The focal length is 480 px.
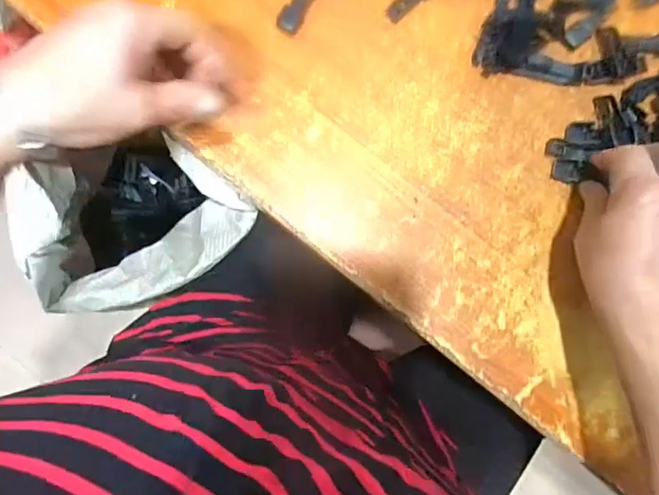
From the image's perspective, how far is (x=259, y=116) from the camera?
0.379 metres

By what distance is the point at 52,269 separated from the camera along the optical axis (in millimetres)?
503

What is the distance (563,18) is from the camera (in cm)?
39.0

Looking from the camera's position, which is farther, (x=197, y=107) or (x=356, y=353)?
(x=356, y=353)

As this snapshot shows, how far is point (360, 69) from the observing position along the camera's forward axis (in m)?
0.389

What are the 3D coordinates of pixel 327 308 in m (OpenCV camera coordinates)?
(-0.003, 0.070, 0.549)

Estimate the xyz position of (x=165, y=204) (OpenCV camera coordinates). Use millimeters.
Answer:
(-292, -77, 848)

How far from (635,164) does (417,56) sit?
7.11 inches

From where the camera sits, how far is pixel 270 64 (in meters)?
0.385

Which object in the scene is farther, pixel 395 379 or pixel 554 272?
pixel 395 379

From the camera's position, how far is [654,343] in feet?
0.942

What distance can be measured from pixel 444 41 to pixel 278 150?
0.165m

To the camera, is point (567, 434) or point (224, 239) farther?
point (224, 239)

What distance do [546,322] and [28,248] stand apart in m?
0.520

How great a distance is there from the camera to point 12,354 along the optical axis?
90.5cm

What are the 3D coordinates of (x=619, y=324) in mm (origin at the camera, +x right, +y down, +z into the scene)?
(180, 48, 301)

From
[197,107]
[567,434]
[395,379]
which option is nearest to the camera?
[197,107]

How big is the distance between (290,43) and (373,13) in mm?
72

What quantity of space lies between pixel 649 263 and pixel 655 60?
0.700 ft

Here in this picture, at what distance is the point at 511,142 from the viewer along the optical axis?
0.391 meters

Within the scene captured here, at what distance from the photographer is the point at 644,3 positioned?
40.3 centimetres

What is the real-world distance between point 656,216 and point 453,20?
0.219m

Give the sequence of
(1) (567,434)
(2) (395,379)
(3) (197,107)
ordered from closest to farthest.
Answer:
(3) (197,107), (1) (567,434), (2) (395,379)
